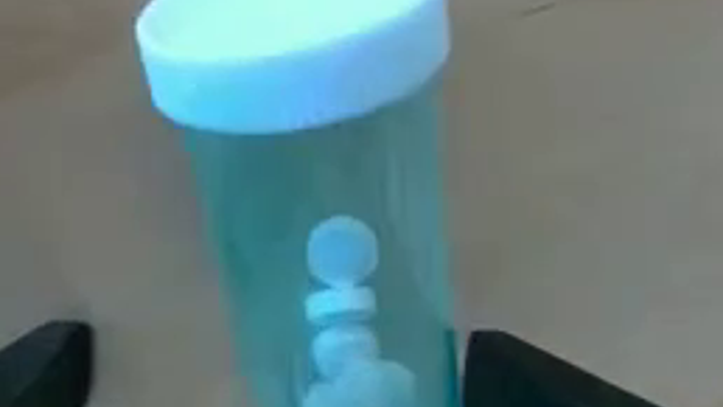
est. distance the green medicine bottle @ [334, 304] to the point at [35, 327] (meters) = 0.035
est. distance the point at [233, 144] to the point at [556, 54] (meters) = 0.039
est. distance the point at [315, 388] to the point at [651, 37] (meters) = 0.052
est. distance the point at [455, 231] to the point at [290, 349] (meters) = 0.027
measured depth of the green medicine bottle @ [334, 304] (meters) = 0.088
